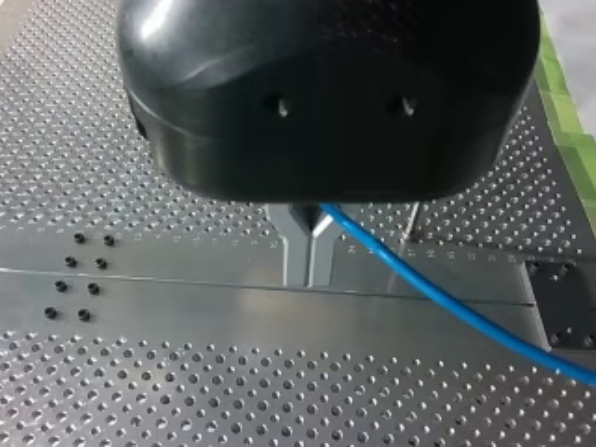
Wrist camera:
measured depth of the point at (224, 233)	58.3cm
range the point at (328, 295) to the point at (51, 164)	35.4cm
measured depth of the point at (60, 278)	53.1cm
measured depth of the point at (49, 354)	47.6cm
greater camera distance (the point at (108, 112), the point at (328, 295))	the point at (108, 112)
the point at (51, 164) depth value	63.7cm
